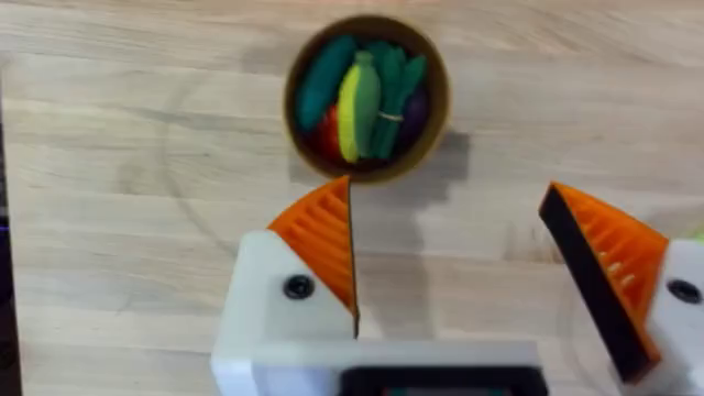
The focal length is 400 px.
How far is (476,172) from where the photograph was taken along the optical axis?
17.62 inches

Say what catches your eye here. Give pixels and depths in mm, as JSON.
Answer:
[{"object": "bucket", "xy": [366, 98], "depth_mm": 341}, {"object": "vegetable", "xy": [320, 80], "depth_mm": 353}, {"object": "pale wood-grain tabletop", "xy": [131, 165], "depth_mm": 439}]

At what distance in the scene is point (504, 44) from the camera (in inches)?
17.21

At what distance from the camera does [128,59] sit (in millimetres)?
431

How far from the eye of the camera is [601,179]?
1.483ft

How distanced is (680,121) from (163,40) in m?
0.577

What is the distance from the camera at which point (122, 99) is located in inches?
17.08

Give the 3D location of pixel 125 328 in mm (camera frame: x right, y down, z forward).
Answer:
(-250, 142, 450)

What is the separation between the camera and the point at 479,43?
0.436m

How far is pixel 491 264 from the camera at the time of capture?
456mm

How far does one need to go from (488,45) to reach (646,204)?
254 mm

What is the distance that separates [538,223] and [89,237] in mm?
501

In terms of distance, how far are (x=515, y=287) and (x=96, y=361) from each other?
0.483m

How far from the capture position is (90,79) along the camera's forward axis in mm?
432

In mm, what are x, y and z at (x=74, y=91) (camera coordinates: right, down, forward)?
(-297, -119, 432)
